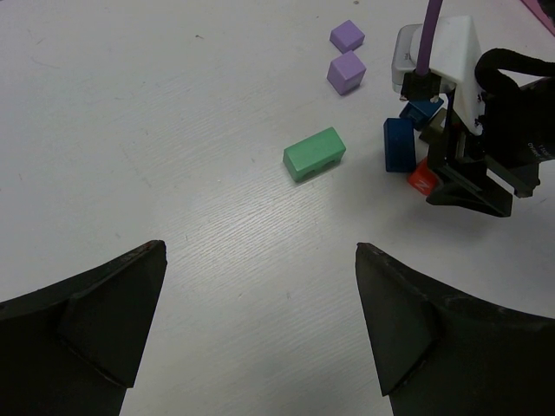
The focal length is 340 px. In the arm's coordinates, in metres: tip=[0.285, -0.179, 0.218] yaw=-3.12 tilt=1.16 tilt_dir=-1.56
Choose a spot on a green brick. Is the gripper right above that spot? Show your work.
Green brick: at (313, 153)
Where the gripper would land: (259, 282)
Gap right in the image ≈ 0.054 m
Gap up in the image ≈ 0.128 m
Image right, in the arm's axes = (cos(yaw), sin(yaw)) = (cos(-3.12), sin(-3.12)) = (-1.000, -0.022)
Image up, in the arm's axes = (-sin(yaw), cos(yaw)) = (0.022, -1.000)
Move = gap right × image right + gap up × image up = 0.054 × (-1.000, -0.022) + 0.128 × (0.022, -1.000) = (-0.051, -0.129) m
Goal = tip + move = (0.285, -0.179) + (-0.051, -0.129) = (0.234, -0.308) m
Length of the move = √((-0.051)² + (-0.129)²) = 0.139 m
Lined up (within 0.02 m)? 0.139 ≥ 0.02, so no
